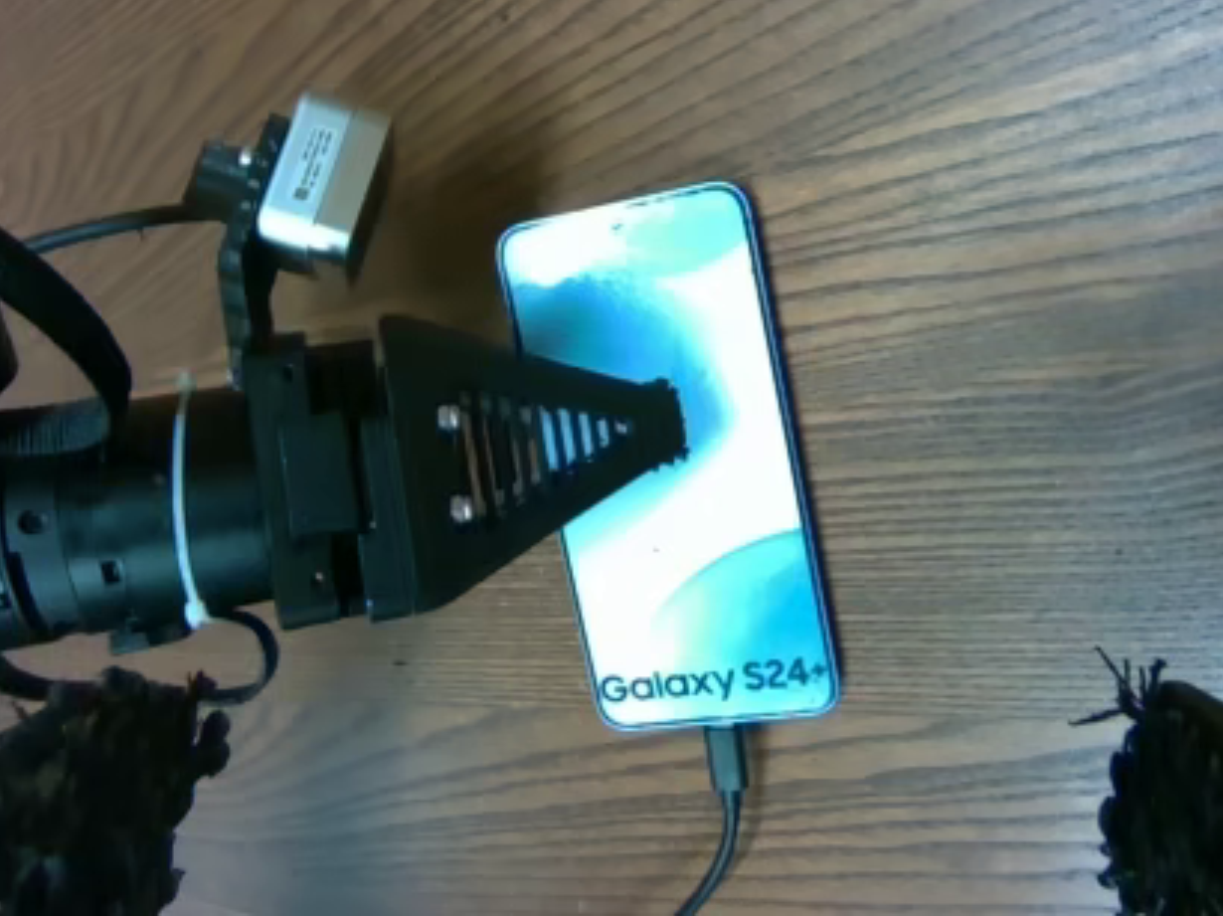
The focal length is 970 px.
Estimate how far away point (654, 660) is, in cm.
31.5
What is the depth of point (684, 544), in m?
0.303
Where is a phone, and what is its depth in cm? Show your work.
Pixel: (636, 273)
Endpoints: (619, 204), (722, 722)
Size in pixels = √((722 - 619)² + (722 - 204)²) = 528 px
Physical size ≈ 16.3 cm
Distance from the camera = focal length × physical size / size in pixels = 970 × 16.3 / 528 = 29.9 cm
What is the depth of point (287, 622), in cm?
20.9
